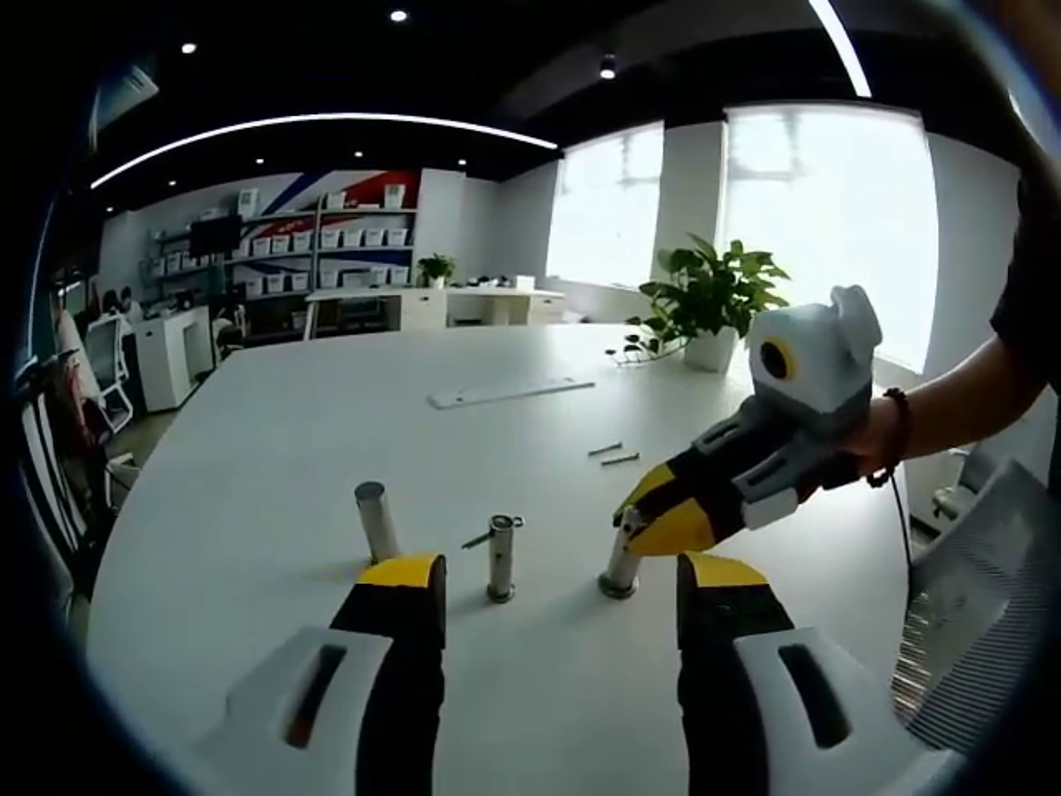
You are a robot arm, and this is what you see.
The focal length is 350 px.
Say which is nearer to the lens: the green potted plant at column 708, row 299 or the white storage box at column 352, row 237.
The green potted plant

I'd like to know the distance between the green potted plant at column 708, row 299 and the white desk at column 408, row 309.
2522mm

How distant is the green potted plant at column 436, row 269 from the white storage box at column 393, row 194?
2454mm

